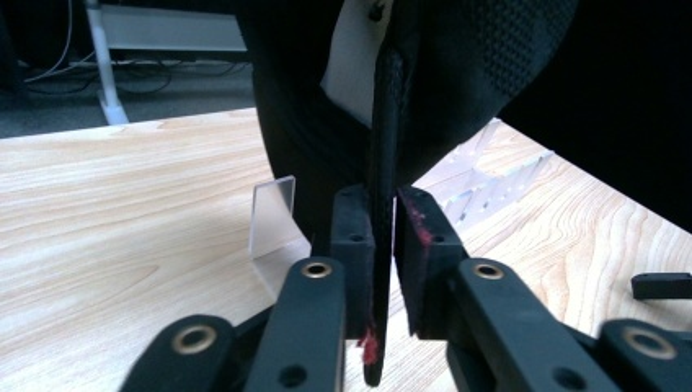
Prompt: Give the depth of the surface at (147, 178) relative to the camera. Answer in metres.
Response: 0.288 metres

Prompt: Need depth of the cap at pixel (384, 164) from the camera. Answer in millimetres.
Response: 89 millimetres

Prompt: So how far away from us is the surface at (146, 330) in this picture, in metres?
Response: 0.197 metres

